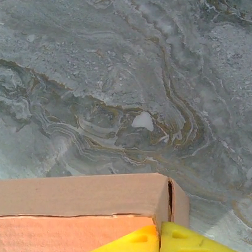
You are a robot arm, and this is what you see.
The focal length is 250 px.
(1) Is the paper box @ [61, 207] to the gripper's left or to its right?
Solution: Left
